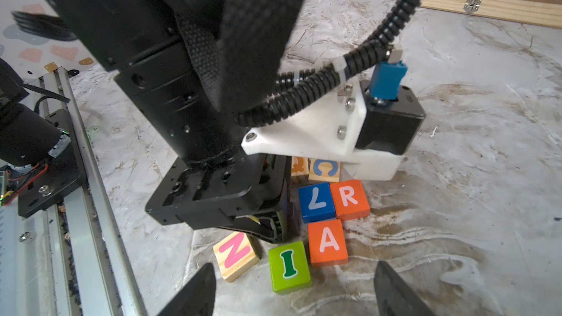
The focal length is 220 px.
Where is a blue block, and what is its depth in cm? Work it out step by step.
Location: (316, 197)
Edge pixels: (300, 205), (332, 200)
Size in pixels = √((332 - 300)² + (205 - 200)²) = 32 px
Actual size ≈ 2.9 cm
Distance = focal length × actual size / size in pixels = 220 × 2.9 / 32 = 19.9 cm
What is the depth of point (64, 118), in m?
0.355
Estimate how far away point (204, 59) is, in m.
0.095
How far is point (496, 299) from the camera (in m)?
0.151
